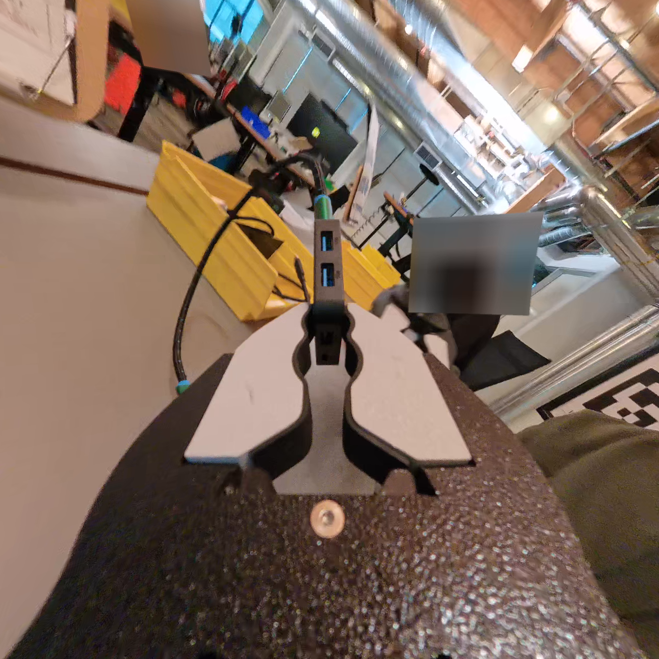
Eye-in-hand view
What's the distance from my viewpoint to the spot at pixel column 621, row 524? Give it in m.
0.264 m
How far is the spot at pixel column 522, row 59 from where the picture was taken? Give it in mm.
2895 mm
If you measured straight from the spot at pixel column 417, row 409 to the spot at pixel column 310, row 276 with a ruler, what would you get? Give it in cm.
52.1 cm
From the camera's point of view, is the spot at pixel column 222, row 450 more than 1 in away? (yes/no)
yes
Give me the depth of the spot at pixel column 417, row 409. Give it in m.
0.075 m
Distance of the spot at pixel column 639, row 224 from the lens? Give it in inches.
108.1 in
